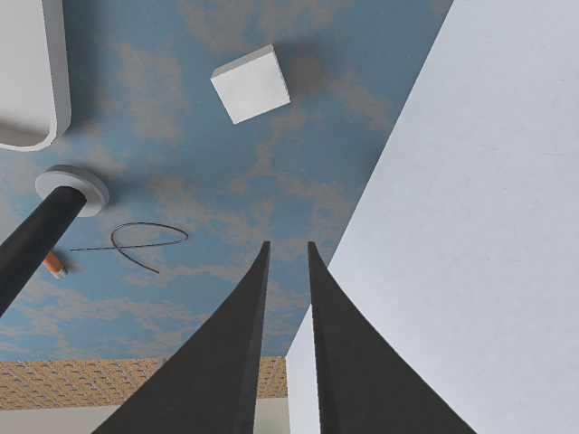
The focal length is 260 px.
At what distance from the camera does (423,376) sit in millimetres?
290

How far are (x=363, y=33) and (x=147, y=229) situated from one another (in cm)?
45.8

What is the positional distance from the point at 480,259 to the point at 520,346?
7.0 cm

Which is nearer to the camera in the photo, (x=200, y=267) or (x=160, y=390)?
(x=160, y=390)

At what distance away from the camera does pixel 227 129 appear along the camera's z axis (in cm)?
37.1

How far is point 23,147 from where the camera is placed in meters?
0.331

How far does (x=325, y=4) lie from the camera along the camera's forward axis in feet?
0.934

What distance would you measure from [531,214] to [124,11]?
1.377ft

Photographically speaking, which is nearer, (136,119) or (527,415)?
(527,415)

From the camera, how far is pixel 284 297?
696 millimetres

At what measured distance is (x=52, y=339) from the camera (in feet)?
2.459

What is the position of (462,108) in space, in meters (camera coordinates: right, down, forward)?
(0.176, -0.110, 0.267)

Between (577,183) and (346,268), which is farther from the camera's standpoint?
(346,268)

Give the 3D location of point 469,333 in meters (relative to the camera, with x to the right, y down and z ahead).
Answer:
(0.163, 0.105, 0.238)

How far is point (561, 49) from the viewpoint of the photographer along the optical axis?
0.610ft

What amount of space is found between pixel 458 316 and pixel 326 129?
0.916ft

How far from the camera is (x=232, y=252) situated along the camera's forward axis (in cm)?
55.4
